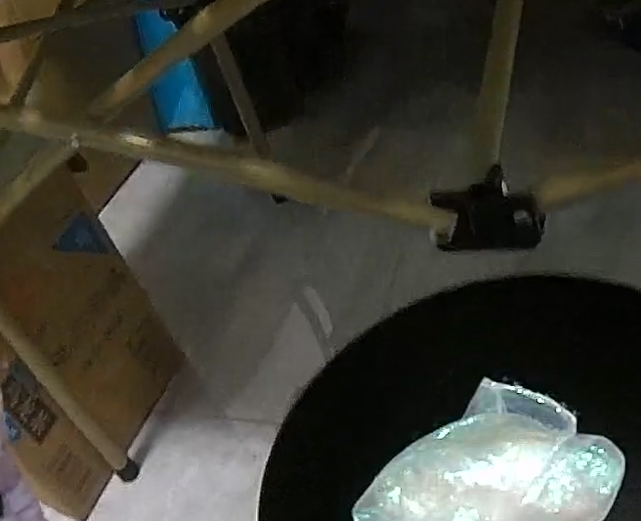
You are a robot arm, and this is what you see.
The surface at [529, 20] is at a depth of 118.0 centimetres.
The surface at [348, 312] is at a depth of 77.2 centimetres.
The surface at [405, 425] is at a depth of 37.4 centimetres.
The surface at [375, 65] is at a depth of 119.7 centimetres.
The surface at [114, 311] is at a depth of 70.7 centimetres.
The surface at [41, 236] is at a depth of 61.8 centimetres.
